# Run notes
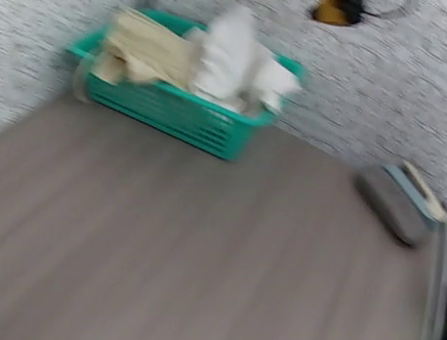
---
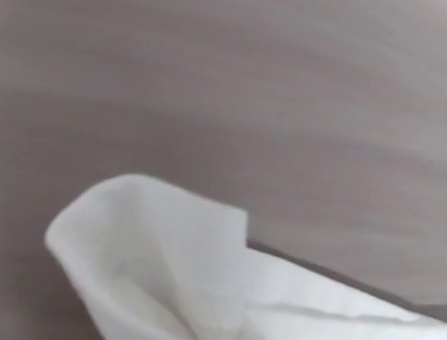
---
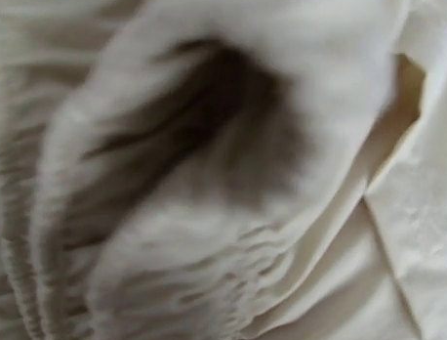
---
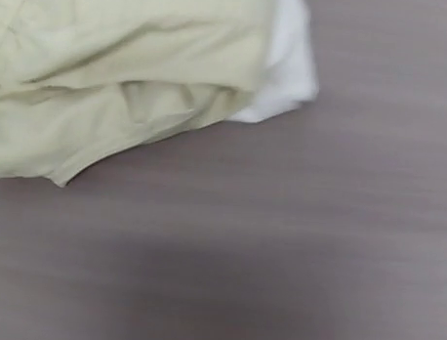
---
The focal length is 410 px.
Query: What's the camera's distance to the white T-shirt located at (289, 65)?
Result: Around 26 cm
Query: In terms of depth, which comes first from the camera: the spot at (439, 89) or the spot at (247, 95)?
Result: The spot at (247, 95)
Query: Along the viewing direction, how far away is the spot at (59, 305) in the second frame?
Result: Around 8 cm
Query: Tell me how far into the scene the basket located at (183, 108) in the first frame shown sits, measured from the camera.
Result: Around 60 cm
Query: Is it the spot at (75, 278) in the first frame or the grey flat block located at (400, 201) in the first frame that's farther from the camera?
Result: The grey flat block located at (400, 201) in the first frame
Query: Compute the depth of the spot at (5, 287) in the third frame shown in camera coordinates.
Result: Around 8 cm
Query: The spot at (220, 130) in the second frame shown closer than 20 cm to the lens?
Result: Yes
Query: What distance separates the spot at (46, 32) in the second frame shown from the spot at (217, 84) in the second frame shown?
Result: Around 4 cm
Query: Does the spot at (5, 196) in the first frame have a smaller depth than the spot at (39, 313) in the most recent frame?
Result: No
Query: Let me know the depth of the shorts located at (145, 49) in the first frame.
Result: Around 57 cm
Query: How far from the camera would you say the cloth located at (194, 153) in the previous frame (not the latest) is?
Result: Around 9 cm
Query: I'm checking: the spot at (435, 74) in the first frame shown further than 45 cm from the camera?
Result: Yes
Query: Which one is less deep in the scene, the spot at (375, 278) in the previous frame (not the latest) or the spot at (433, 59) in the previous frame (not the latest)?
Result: The spot at (375, 278) in the previous frame (not the latest)
